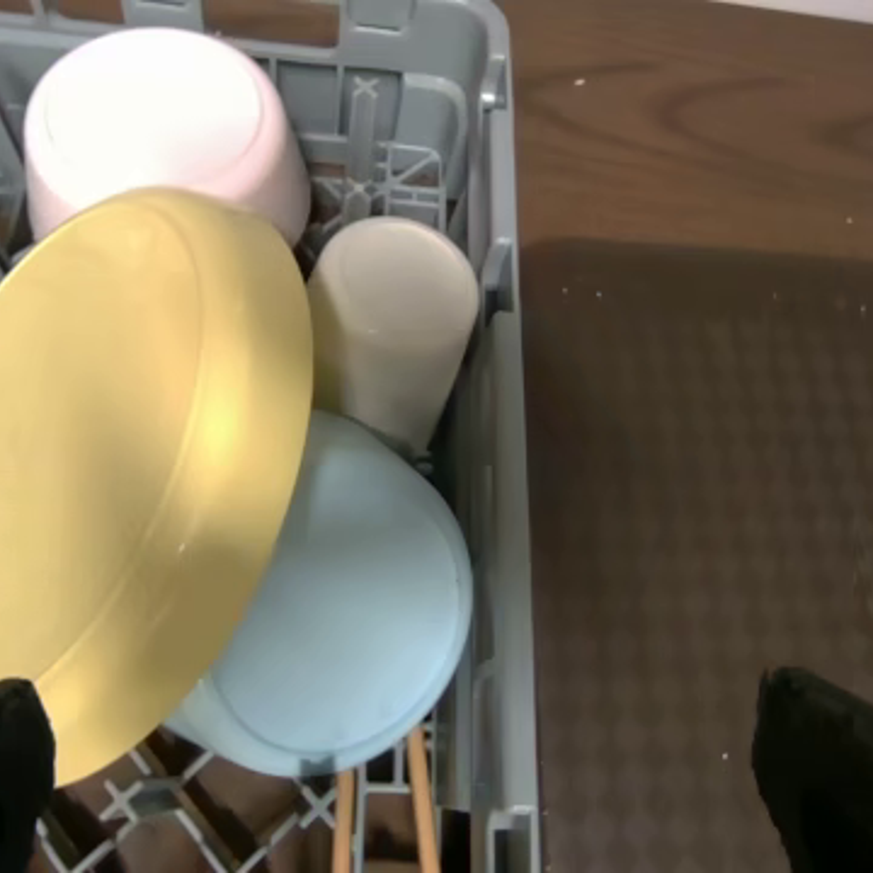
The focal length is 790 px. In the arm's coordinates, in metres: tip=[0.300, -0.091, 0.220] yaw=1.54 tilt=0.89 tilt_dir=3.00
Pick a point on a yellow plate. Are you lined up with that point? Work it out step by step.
Yellow plate: at (105, 457)
Going straight down, the gripper lands at: (318, 762)
Error right in the picture ≈ -0.059 m
Error up in the picture ≈ 0.067 m
Picture right, in the arm's axes = (cos(yaw), sin(yaw)) = (cos(1.54), sin(1.54)) = (0.031, 1.000)
Picture up, in the arm's axes = (-sin(yaw), cos(yaw)) = (-1.000, 0.031)
Move = error right × picture right + error up × picture up = -0.059 × (0.031, 1.000) + 0.067 × (-1.000, 0.031) = (-0.069, -0.057) m
Goal = tip + move = (0.300, -0.091) + (-0.069, -0.057) = (0.231, -0.148) m
Length of the move = √((-0.069)² + (-0.057)²) = 0.089 m
Lined up (within 0.02 m)? 0.089 ≥ 0.02, so no
